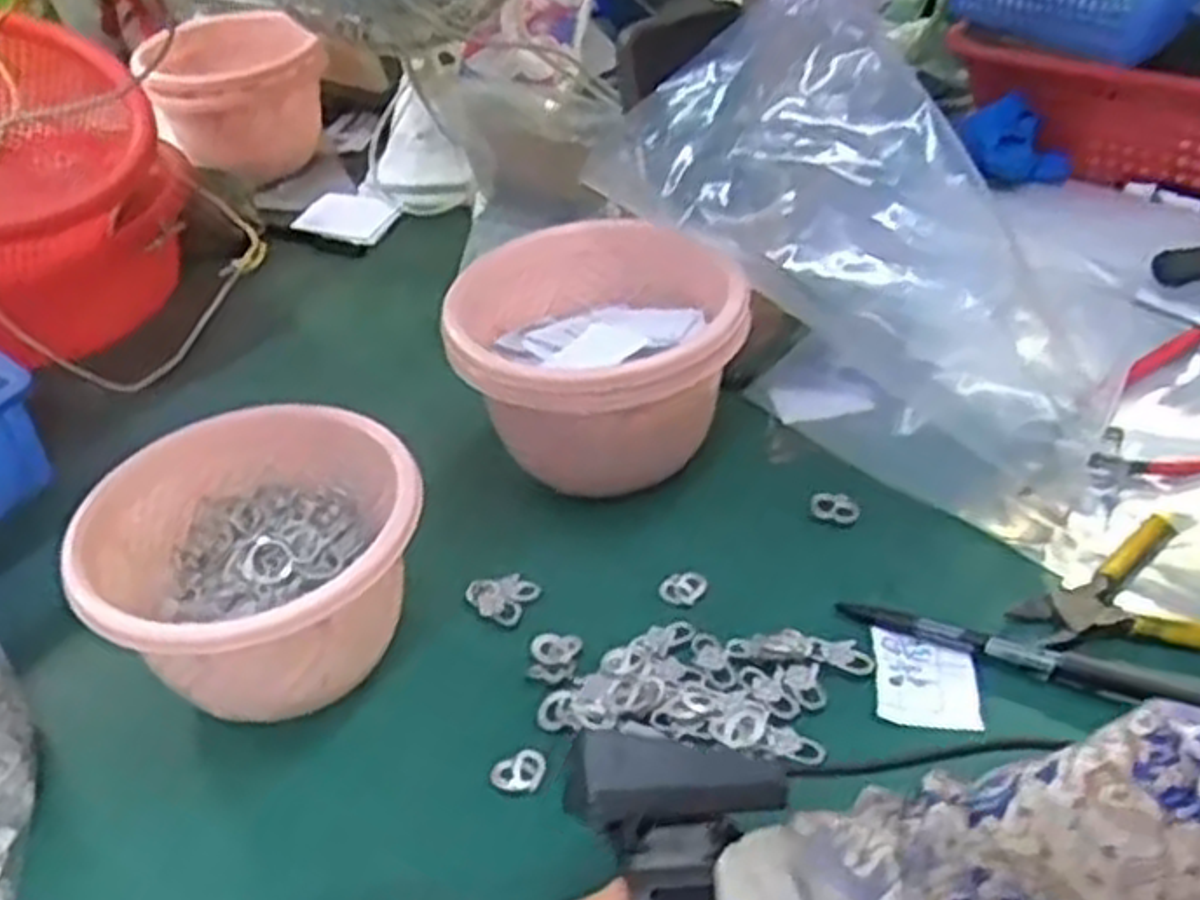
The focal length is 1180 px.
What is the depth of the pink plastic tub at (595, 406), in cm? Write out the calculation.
Endpoints: (440, 329), (751, 329)
Physical size ≈ 16.5 cm
Apparent size = 751 - 440 = 311 px
Distance = focal length * physical size / apparent size = 1180 * 16.5 / 311 = 62.6 cm
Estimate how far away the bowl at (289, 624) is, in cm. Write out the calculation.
Endpoints: (59, 563), (404, 563)
Physical size ≈ 15.5 cm
Apparent size = 404 - 59 = 345 px
Distance = focal length * physical size / apparent size = 1180 * 15.5 / 345 = 53.0 cm
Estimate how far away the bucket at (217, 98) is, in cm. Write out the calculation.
Endpoints: (130, 68), (325, 68)
Physical size ≈ 16.1 cm
Apparent size = 325 - 130 = 195 px
Distance = focal length * physical size / apparent size = 1180 * 16.1 / 195 = 97.4 cm
